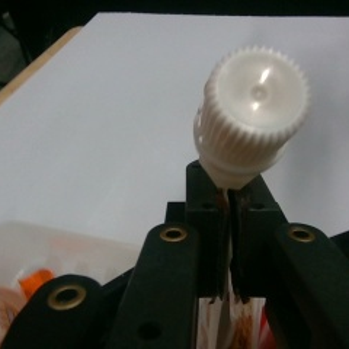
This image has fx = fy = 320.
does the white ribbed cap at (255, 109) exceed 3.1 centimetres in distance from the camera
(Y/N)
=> Y
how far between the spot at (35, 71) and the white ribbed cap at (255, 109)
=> 52.8 centimetres
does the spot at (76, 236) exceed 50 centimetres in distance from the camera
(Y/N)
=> N
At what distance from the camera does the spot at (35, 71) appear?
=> 51.7 centimetres
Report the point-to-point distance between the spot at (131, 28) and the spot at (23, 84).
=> 20.8 centimetres
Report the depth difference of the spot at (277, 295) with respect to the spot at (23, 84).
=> -38.9 centimetres
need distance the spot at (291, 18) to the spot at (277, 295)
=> 54.4 centimetres
